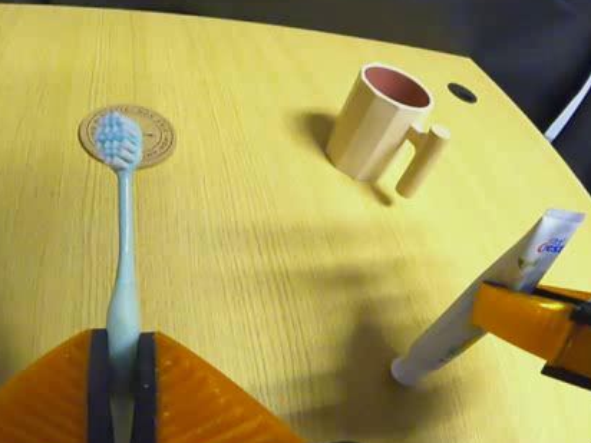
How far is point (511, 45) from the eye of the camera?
2.606 feet

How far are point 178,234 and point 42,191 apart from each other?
4.57 inches

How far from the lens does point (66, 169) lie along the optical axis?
342 mm

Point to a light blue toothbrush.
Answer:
[122,231]

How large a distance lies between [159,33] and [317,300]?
42.7cm

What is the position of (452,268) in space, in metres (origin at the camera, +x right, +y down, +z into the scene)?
(0.147, 0.053, 0.408)

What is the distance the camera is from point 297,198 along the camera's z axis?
1.317 feet

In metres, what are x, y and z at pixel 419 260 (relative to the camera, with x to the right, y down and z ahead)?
(0.113, 0.041, 0.402)

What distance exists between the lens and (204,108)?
17.57 inches

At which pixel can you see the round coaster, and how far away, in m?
(158, 139), 0.397 m

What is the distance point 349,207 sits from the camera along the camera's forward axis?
0.419 metres

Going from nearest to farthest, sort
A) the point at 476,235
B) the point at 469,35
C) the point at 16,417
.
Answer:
the point at 16,417
the point at 476,235
the point at 469,35

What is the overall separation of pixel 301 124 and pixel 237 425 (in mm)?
417

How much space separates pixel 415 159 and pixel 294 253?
151mm

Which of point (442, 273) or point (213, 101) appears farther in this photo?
point (213, 101)

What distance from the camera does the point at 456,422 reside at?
308 mm

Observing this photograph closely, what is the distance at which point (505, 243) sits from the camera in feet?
1.512

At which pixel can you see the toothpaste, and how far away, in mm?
(448, 334), 264 mm

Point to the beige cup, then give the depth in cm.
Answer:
(380,125), 40.8 cm

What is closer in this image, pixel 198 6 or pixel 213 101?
pixel 213 101

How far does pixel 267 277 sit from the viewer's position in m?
0.333
